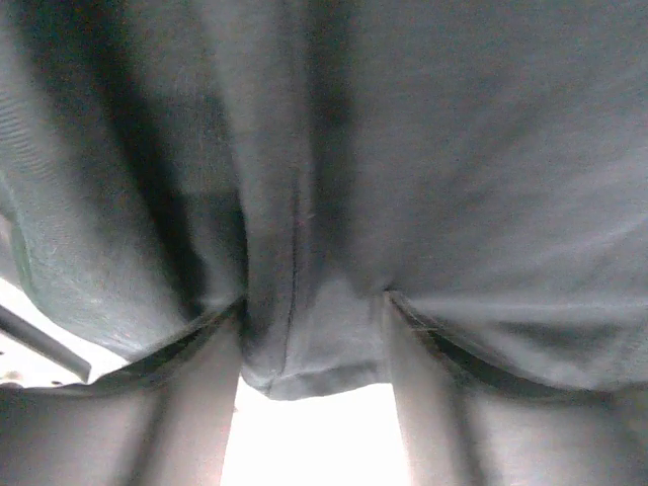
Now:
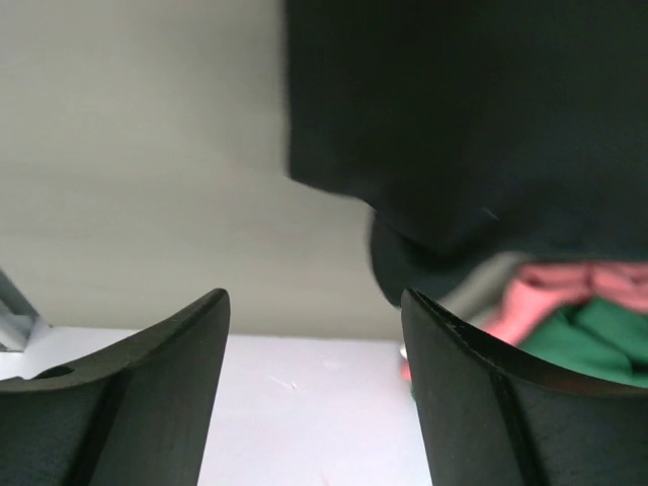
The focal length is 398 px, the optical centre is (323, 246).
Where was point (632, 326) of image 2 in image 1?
out of view
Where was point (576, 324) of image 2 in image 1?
out of view
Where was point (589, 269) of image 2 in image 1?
out of view
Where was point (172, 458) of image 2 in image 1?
on the gripper
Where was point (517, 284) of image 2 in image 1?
out of view
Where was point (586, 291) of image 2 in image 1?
out of view
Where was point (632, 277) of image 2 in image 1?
out of view
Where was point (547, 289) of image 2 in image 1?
out of view
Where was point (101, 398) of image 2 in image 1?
on the gripper
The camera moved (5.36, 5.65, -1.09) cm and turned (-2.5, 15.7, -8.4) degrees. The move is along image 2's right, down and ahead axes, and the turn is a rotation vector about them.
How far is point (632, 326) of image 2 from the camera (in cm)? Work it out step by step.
Same point in image 1: out of view, so can't triangulate
Estimated depth ≈ 23.5 cm
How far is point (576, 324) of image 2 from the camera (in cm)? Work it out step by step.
Same point in image 1: out of view, so can't triangulate
Estimated depth ≈ 23.7 cm
